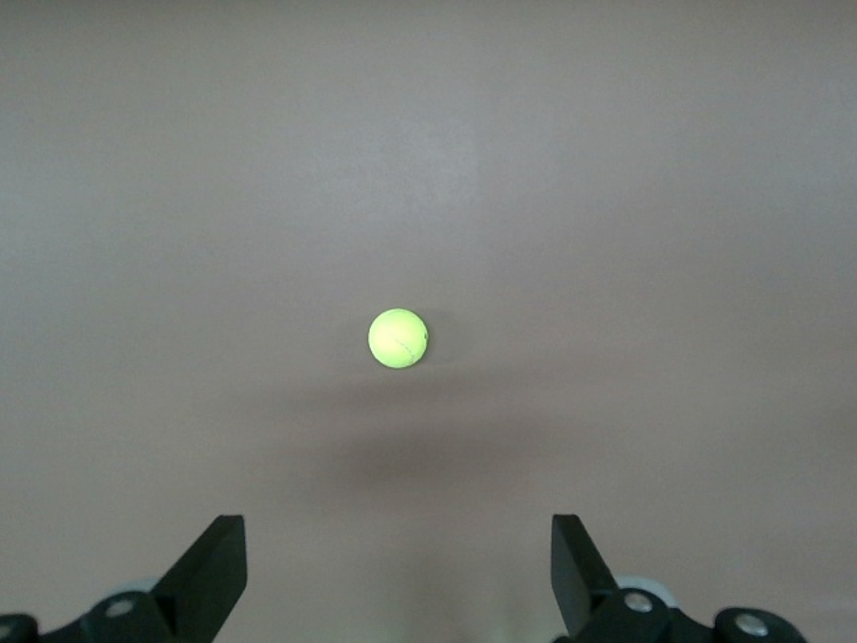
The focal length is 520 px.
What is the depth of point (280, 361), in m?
0.610
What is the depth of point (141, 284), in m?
0.594
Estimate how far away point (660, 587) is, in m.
0.659
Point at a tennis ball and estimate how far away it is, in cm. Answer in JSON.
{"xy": [397, 331], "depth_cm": 55.4}
